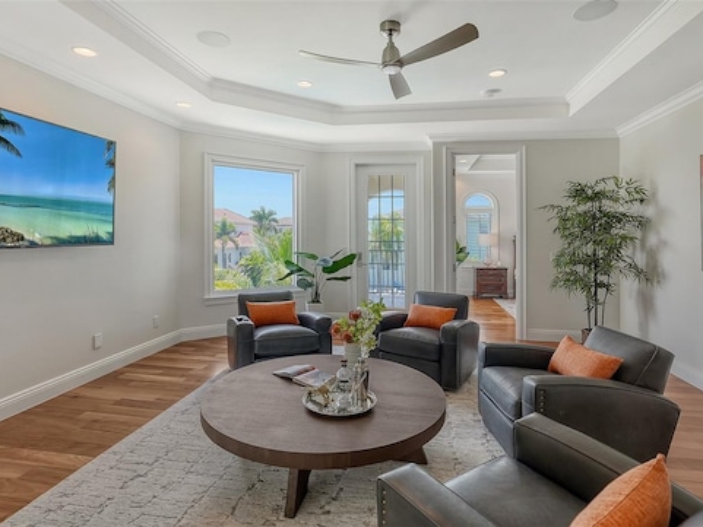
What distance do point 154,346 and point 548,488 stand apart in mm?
4421

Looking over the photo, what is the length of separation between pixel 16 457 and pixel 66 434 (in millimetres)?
315

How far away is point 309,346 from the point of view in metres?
3.94

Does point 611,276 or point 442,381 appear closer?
point 442,381

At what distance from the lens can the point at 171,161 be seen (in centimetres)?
509

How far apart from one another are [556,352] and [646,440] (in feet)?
2.32

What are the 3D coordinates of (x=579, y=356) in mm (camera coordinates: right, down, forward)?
(1380, 566, 2554)

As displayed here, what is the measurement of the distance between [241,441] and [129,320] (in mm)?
3119

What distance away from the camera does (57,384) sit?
351 centimetres

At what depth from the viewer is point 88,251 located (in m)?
3.84

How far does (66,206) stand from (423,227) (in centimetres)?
438

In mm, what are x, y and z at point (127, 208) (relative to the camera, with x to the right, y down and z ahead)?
(-2323, -577, 4330)

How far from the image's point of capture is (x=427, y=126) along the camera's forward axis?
202 inches

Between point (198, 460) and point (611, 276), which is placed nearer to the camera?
point (198, 460)

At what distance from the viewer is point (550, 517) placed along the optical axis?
132cm

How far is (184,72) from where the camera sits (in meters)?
3.81

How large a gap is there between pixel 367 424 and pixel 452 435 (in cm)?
99

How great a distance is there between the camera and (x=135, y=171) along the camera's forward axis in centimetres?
443

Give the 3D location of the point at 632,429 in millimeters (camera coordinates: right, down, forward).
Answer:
(1457, 865, 2194)

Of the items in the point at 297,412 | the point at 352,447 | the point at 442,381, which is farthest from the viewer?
the point at 442,381

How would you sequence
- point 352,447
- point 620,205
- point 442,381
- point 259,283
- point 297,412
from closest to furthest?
point 352,447 → point 297,412 → point 442,381 → point 620,205 → point 259,283

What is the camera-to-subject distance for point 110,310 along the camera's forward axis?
4122mm

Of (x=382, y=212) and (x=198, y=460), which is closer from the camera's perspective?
(x=198, y=460)
